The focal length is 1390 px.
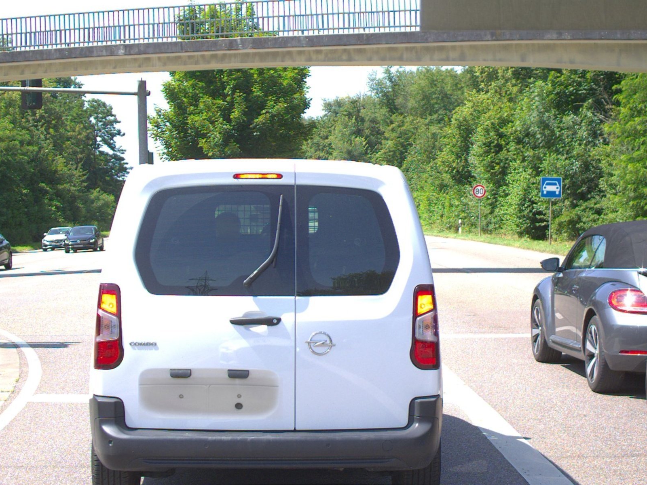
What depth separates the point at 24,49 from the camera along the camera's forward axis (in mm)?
39178

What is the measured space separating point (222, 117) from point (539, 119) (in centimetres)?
1684

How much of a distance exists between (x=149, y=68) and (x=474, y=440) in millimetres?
31749

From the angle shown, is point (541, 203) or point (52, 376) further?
point (541, 203)

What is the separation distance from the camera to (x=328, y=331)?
6.60 meters

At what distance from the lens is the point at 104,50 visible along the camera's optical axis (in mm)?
38548

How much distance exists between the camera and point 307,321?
6.61 m

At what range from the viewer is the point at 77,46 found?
38.7 metres

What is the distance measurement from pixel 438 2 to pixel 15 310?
1718cm

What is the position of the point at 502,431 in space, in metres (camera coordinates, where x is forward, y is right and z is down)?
(9.80, 1.26, 1.33)

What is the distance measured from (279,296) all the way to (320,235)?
1.25 ft

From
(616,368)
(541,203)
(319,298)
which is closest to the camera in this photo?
(319,298)

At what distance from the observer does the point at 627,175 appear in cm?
4791

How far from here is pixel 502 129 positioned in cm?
7129

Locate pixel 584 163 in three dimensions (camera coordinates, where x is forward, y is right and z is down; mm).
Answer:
(56801, 10687, -3236)

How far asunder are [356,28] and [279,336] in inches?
1208

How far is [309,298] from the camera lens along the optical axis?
663 centimetres

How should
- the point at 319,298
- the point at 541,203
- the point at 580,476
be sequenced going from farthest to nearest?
the point at 541,203 → the point at 580,476 → the point at 319,298

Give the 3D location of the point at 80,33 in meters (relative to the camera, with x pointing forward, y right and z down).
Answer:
(41.88, -7.37, -6.28)

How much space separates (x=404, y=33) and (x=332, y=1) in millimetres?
2159

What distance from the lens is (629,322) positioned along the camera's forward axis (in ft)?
37.3

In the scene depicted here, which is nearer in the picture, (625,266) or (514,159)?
(625,266)
